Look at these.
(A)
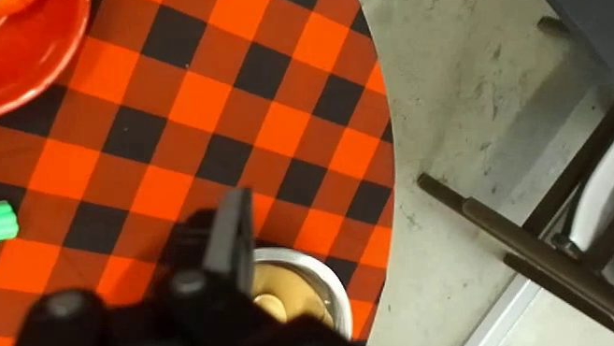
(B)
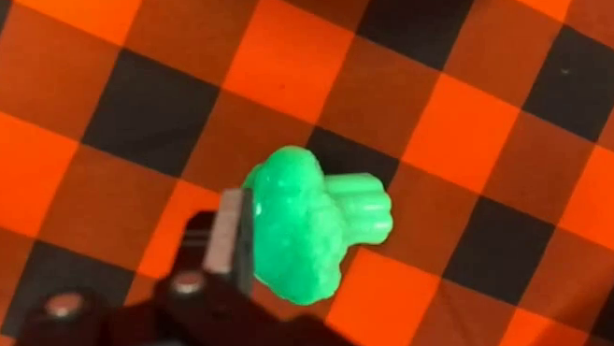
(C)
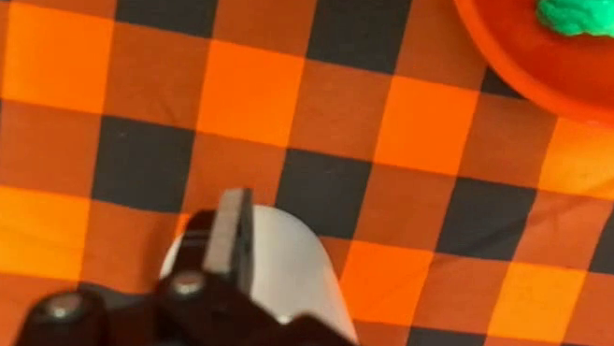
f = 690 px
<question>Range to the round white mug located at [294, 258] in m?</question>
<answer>0.28 m</answer>
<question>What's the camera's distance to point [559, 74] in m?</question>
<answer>0.28 m</answer>
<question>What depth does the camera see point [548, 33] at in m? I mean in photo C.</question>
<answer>0.29 m</answer>
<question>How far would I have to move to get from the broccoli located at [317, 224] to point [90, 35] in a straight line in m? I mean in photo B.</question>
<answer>0.11 m</answer>
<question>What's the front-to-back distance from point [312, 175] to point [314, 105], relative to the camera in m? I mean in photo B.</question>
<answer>0.04 m</answer>
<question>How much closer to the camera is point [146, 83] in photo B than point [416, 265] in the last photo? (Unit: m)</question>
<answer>0.07 m</answer>
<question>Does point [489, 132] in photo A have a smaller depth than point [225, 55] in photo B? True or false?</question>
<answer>False</answer>
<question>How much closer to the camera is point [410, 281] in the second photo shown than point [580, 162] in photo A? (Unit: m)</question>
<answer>1.13 m</answer>
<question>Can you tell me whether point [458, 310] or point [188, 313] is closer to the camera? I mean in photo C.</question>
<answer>Point [188, 313]</answer>
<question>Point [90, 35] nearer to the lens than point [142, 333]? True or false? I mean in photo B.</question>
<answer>False</answer>
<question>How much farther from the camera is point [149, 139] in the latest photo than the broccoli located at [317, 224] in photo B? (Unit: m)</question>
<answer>0.07 m</answer>
